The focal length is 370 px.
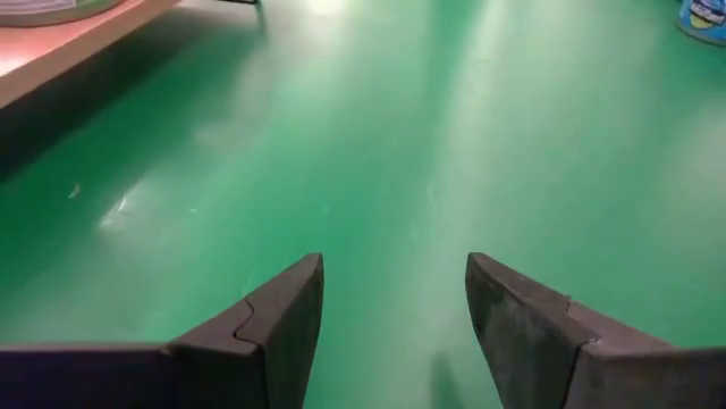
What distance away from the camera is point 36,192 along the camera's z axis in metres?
0.18

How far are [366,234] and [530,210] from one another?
3.12 inches

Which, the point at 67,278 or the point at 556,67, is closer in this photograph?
the point at 67,278

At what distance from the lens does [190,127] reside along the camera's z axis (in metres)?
0.22

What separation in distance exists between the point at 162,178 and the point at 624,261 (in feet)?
0.73

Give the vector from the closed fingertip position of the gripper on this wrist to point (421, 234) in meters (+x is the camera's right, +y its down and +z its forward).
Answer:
(0.015, -0.007, 0.057)

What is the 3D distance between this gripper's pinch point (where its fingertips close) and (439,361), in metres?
0.04

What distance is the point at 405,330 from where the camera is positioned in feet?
0.45

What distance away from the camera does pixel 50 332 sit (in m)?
0.14

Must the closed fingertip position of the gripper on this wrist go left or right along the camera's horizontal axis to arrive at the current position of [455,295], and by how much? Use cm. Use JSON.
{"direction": "right", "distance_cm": 2.6}

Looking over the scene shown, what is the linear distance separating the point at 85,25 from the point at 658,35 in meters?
0.41

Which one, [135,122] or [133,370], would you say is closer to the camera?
[133,370]

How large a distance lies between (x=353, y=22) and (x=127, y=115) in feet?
0.63

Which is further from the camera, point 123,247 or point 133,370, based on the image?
point 123,247

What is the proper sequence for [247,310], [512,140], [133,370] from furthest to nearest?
[512,140]
[247,310]
[133,370]

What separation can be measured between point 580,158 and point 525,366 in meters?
0.16

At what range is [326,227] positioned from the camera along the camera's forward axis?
0.17 metres

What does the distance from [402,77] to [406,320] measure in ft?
0.57

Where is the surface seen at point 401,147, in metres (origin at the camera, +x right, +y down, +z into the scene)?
(0.020, -0.034, 0.206)

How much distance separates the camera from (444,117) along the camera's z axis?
224 millimetres

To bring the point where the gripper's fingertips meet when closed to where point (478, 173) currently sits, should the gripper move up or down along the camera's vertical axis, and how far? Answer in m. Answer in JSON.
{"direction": "up", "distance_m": 0.037}

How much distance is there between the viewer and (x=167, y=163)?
0.651ft

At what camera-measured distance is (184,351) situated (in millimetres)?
37

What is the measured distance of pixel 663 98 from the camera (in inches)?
9.27

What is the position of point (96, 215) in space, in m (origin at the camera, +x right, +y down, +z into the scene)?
(-0.129, 0.004, 0.175)

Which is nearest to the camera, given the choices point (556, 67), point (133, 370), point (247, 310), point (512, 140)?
point (133, 370)

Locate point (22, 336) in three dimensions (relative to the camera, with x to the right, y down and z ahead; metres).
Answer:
(-0.129, 0.048, 0.137)
